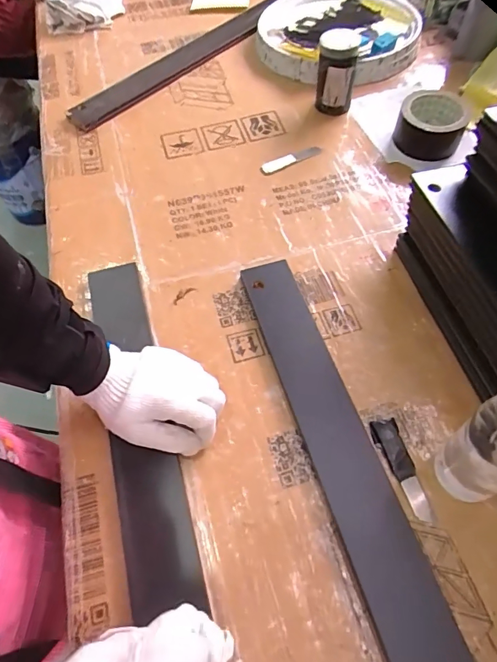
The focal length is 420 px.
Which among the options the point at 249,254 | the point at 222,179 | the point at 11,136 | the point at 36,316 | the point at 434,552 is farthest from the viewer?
the point at 11,136

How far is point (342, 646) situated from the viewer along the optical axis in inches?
13.12

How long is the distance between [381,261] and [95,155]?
460 millimetres

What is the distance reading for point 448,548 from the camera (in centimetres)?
36.7

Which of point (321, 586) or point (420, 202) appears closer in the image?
point (321, 586)

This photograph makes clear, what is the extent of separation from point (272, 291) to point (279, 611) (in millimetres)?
319

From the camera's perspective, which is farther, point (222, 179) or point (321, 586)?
point (222, 179)

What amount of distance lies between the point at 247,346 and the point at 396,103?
0.47 metres

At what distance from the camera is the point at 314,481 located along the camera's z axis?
0.40 m

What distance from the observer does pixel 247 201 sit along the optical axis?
1.930ft

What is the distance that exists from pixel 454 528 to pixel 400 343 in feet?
0.62

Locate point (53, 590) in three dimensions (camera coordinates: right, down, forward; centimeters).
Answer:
(-21.9, 29.2, 47.7)

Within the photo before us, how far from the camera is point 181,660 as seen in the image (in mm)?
288

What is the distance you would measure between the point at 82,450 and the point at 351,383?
0.930ft

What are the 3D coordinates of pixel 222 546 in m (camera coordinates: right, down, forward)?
(-0.023, 0.191, 0.374)

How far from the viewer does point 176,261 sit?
0.55 m

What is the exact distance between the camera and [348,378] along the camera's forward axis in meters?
0.46

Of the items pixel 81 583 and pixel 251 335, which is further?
pixel 251 335

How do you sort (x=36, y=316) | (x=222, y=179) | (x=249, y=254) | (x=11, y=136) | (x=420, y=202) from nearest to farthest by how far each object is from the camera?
1. (x=36, y=316)
2. (x=420, y=202)
3. (x=249, y=254)
4. (x=222, y=179)
5. (x=11, y=136)

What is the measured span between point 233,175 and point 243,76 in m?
0.27

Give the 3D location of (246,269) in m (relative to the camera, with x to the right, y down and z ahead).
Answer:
(-0.002, -0.076, 0.526)

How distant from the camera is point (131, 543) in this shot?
14.83 inches

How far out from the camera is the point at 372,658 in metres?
0.33
